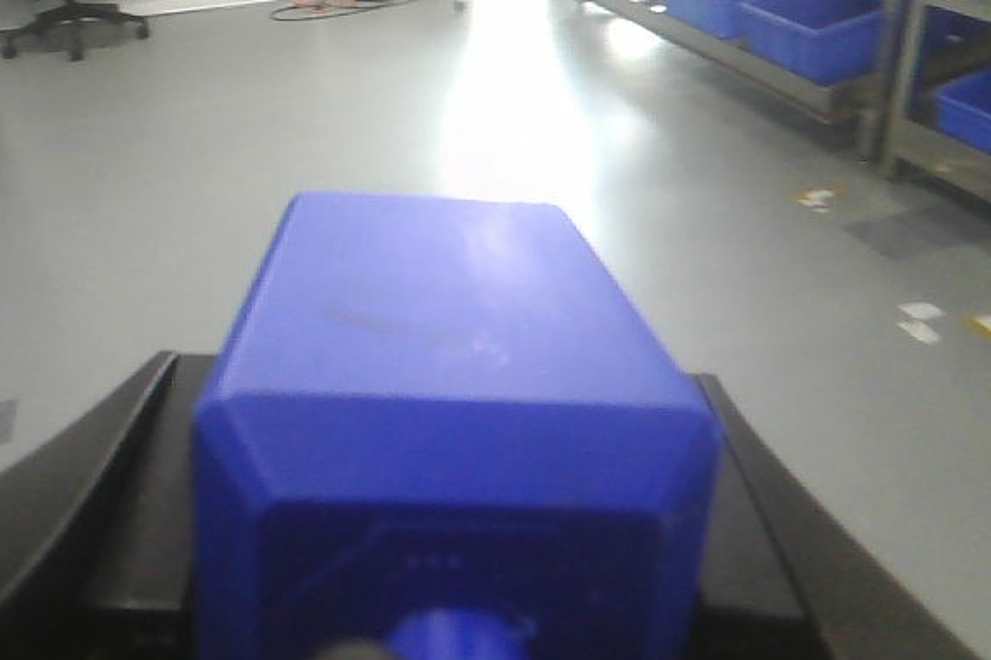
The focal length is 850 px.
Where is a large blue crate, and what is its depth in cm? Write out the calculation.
Position in the image: (453, 442)
Opposite edges: (195, 444), (717, 444)
Apparent span = 717 - 195 = 522 px
Real span ~ 4.6 cm
Depth = focal length * real span / apparent span = 850 * 4.6 / 522 = 7.5 cm
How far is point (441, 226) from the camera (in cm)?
11.2
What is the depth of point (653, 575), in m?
0.071
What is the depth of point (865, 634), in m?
0.068
